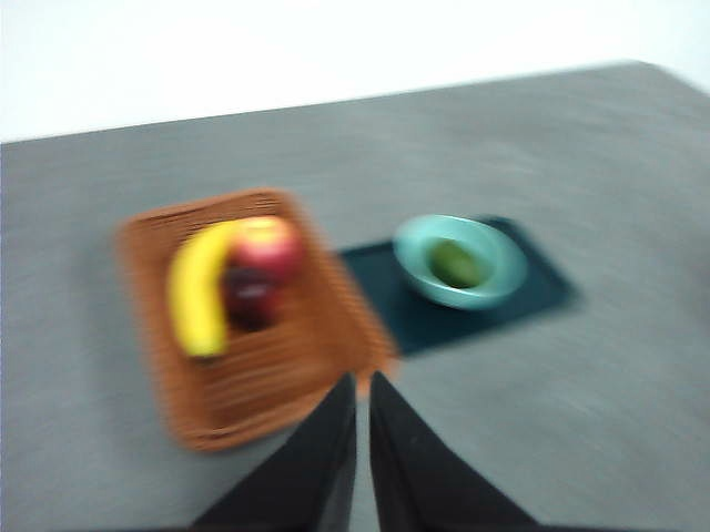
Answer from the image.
Q: The banana at (x=198, y=315) is how far from the wicker basket at (x=277, y=370), in millimetres? Leave out the unit.
A: 93
Q: Whats the length of the avocado
In millimetres, please. Leave out the unit.
A: 67
Q: Can you tell how far the avocado is from the camera, in millimetres? Leave out the unit.
A: 557
Q: How wide is the avocado, so I know how far to open the claw, in millimetres? Leave out the unit.
A: 44
Q: What's the camera's distance to the banana, in millimetres? Leave out the unit.
A: 479
